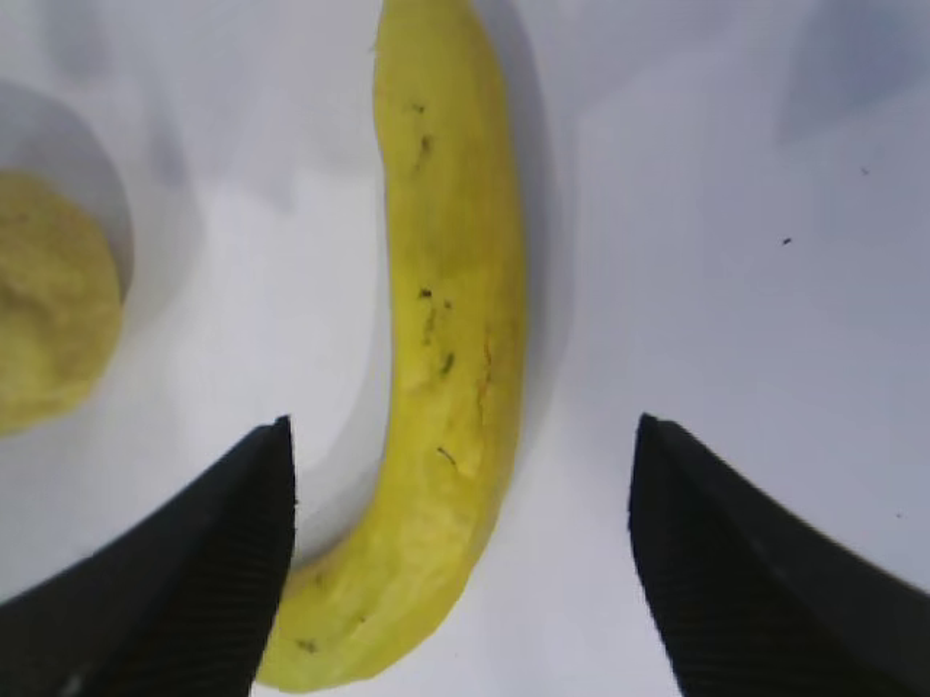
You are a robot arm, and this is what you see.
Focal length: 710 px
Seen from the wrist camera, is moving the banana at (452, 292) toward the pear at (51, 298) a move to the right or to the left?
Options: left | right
left
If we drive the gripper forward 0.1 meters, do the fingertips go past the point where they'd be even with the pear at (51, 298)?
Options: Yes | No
Yes
